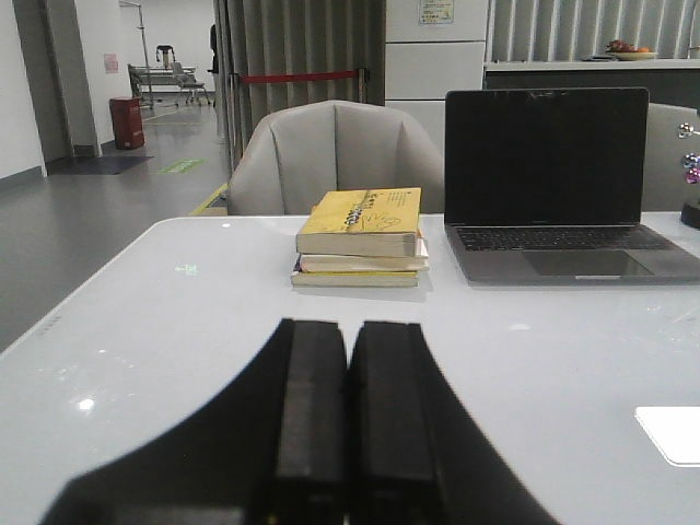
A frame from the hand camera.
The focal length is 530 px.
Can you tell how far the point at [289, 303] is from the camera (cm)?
Approximately 60.7 centimeters.

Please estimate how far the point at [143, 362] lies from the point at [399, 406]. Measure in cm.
Approximately 46.5 centimeters.

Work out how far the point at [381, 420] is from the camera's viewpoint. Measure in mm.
Approximately 81 millimeters.

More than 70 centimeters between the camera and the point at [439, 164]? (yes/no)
Yes.

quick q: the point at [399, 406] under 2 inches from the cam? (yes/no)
No.

